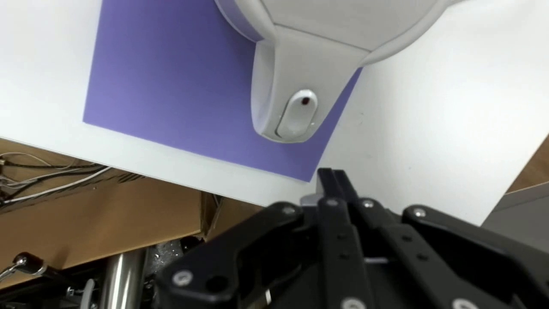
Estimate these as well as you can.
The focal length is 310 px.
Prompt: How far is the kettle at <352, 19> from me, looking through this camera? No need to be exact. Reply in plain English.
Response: In this image, the depth of the kettle at <352, 19> is roughly 14 centimeters.

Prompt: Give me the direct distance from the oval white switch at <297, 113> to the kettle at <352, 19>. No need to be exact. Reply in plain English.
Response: As the crow flies, the oval white switch at <297, 113> to the kettle at <352, 19> is 5 centimeters.

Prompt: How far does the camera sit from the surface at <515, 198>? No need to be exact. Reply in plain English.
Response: The picture puts the surface at <515, 198> at a depth of 144 centimeters.

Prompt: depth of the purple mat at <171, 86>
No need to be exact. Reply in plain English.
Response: The purple mat at <171, 86> appears at a camera distance of 32 centimeters.

